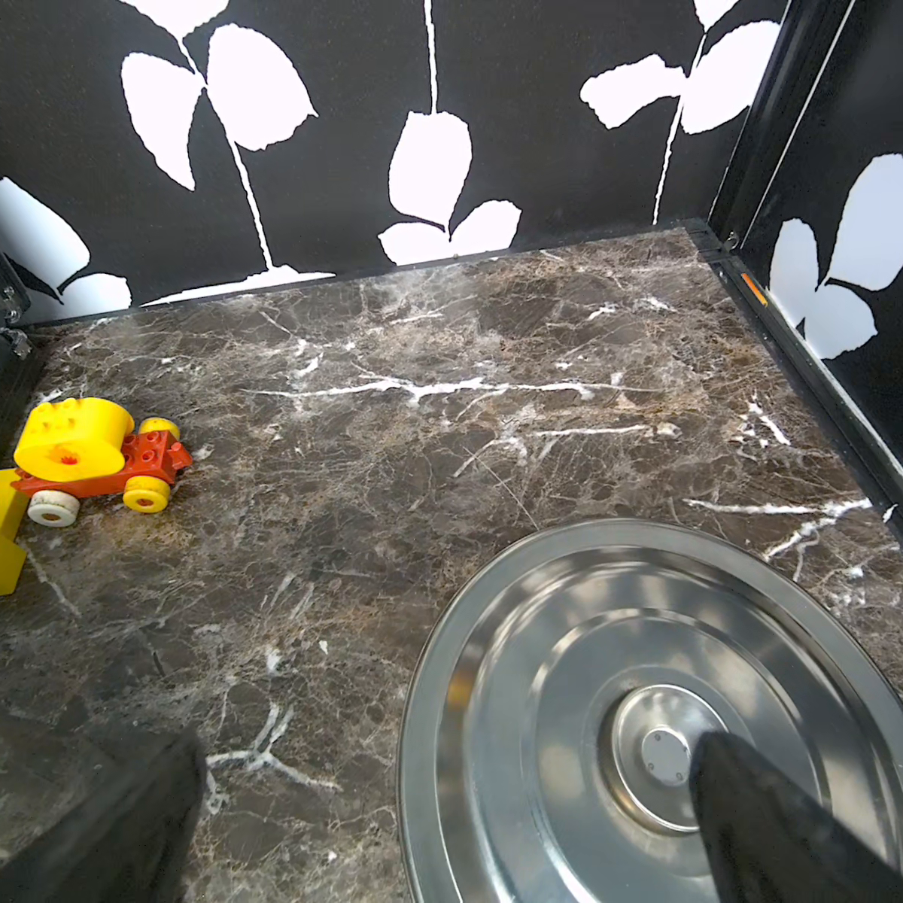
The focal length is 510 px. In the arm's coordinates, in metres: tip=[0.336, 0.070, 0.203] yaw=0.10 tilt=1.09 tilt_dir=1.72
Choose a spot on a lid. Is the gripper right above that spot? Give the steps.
Lid: pixel (625, 637)
Spot straight below the gripper: (476, 815)
Error right in the picture: about 0.084 m
Error up in the picture: about 0.076 m
Picture right, in the arm's axes = (cos(yaw), sin(yaw)) = (cos(0.10), sin(0.10)) = (0.995, 0.100)
Picture up, in the arm's axes = (-sin(yaw), cos(yaw)) = (-0.100, 0.995)
Move = error right * picture right + error up * picture up = 0.084 * (0.995, 0.100) + 0.076 * (-0.100, 0.995) = (0.076, 0.084) m
New position = tip + move = (0.336, 0.070) + (0.076, 0.084) = (0.412, 0.154) m
Distance to move = sqrt(0.076^2 + 0.084^2) = 0.113 m
Lined up (within 0.02 m)? 0.113 >= 0.02, so no
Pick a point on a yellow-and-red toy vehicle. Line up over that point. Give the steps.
Yellow-and-red toy vehicle: pixel (79, 456)
Spot straight below the gripper: (476, 815)
Error right in the picture: about -0.247 m
Error up in the picture: about 0.175 m
Picture right, in the arm's axes = (cos(yaw), sin(yaw)) = (cos(0.10), sin(0.10)) = (0.995, 0.100)
Picture up, in the arm's axes = (-sin(yaw), cos(yaw)) = (-0.100, 0.995)
Move = error right * picture right + error up * picture up = -0.247 * (0.995, 0.100) + 0.175 * (-0.100, 0.995) = (-0.263, 0.149) m
New position = tip + move = (0.336, 0.070) + (-0.263, 0.149) = (0.073, 0.219) m
Distance to move = sqrt((-0.263)^2 + 0.149^2) = 0.302 m
Already lined up (within 0.02 m)? 0.302 >= 0.02, so no
